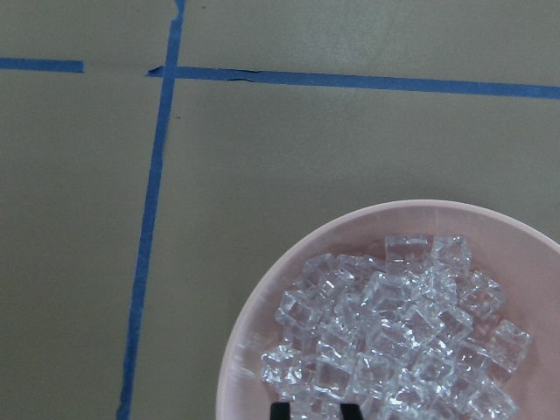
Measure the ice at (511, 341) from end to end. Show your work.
Physical size ≈ 2.6 cm
Edges: (496, 363), (520, 329)
Size in the image = √((520 - 496)² + (363 - 329)²) = 42 px
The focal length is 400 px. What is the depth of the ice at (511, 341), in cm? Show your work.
Distance from the camera = focal length × physical size / size in the image = 400 × 2.6 / 42 = 24.8 cm
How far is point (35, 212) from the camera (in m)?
0.316
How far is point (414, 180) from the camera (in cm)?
30.5
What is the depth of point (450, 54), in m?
0.319
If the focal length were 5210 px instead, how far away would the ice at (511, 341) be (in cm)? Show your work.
Distance from the camera = focal length × physical size / size in the image = 5210 × 2.6 / 42 = 322.5 cm
